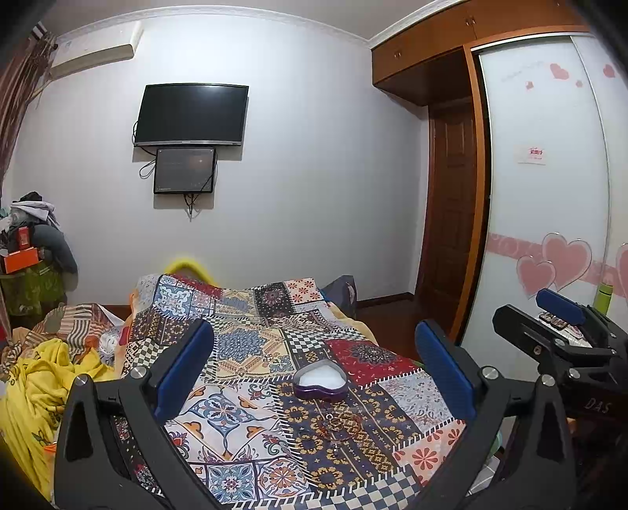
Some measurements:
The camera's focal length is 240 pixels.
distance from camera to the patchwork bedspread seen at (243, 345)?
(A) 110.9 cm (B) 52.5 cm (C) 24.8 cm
(B)

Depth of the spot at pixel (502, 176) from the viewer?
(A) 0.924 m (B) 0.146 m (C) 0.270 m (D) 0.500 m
(A)

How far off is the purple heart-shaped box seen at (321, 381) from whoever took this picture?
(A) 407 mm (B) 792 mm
(A)

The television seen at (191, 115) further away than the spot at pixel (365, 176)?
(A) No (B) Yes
(A)

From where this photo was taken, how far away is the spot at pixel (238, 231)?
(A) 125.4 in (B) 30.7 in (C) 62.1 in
(C)

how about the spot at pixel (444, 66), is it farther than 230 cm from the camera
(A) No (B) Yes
(A)

